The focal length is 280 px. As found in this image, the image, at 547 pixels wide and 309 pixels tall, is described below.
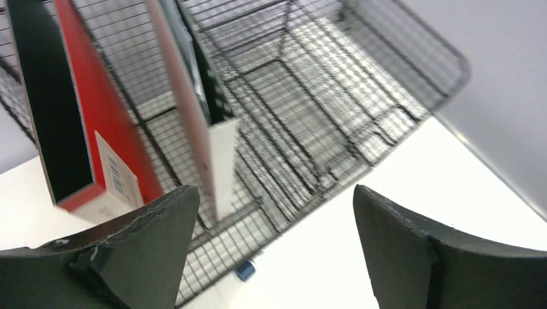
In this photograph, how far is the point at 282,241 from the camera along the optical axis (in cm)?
44.5

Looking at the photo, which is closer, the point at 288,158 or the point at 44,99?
the point at 44,99

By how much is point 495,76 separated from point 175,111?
23.33 inches

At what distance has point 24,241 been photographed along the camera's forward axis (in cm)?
39.7

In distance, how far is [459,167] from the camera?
54.3cm

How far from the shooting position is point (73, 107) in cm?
16.3

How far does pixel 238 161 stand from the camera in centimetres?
48.9

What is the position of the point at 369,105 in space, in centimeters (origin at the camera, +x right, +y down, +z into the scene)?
(18.9, -10.5, 57.7)

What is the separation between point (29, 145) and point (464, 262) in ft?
1.887

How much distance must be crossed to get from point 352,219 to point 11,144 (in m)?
0.545

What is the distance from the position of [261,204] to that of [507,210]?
1.505 ft

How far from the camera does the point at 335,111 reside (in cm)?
55.8

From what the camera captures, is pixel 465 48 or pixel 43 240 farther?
pixel 465 48

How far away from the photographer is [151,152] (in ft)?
1.528

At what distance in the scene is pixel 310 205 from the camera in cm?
46.8

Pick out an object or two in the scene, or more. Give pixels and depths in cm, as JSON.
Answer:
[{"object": "rack", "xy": [309, 116], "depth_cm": 54.6}, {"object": "thin white book", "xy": [216, 154], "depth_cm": 18.3}, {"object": "blue cap", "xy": [245, 270], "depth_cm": 40.3}]

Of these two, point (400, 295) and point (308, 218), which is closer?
point (400, 295)

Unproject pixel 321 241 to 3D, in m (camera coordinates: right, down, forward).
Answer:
(0.071, 0.136, 0.452)
